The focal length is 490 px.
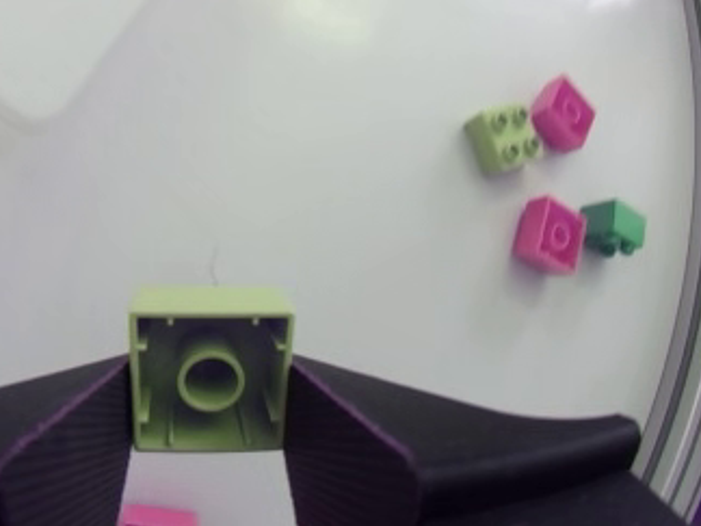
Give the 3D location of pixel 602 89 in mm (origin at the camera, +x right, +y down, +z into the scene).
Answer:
(184, -112, 297)

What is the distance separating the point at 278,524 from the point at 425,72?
236mm

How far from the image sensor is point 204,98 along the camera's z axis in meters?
0.207

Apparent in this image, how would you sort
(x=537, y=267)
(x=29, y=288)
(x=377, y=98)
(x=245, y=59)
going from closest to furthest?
(x=29, y=288), (x=245, y=59), (x=377, y=98), (x=537, y=267)

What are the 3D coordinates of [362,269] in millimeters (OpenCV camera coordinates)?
(6, 3, 225)

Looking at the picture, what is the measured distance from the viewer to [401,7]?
0.247 metres

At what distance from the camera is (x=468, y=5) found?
263 millimetres

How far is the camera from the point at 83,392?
63 millimetres

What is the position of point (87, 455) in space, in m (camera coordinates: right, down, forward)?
(-0.038, 0.030, 0.063)

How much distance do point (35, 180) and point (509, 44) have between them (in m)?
0.273

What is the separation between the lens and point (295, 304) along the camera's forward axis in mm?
214

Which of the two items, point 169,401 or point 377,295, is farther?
point 377,295

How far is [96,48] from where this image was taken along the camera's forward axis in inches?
7.53

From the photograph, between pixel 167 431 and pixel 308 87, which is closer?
pixel 167 431

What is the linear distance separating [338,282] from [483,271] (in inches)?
3.12

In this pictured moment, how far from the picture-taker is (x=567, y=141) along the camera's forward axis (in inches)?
10.02

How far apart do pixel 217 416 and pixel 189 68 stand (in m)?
0.171

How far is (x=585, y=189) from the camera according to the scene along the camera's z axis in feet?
0.917

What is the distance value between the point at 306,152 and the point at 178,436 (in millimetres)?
155

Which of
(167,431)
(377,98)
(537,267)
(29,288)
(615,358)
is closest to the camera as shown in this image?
(167,431)

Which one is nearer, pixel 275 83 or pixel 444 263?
pixel 275 83

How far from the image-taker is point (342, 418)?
0.069m

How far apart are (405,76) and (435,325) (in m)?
0.125
